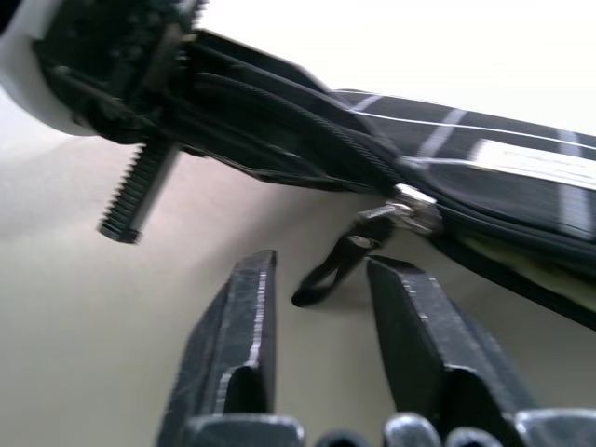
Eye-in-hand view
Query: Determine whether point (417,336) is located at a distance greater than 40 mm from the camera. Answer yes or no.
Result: yes
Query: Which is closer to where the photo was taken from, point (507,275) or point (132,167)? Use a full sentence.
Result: In the depth comparison of point (507,275) and point (132,167), the closer one is point (507,275).
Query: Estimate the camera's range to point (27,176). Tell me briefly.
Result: The picture puts point (27,176) at a depth of 218 mm.
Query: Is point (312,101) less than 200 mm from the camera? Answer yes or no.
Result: yes
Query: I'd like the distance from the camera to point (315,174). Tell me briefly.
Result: Point (315,174) sits 113 mm from the camera.
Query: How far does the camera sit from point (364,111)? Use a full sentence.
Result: The estimated depth of point (364,111) from the camera is 124 mm.
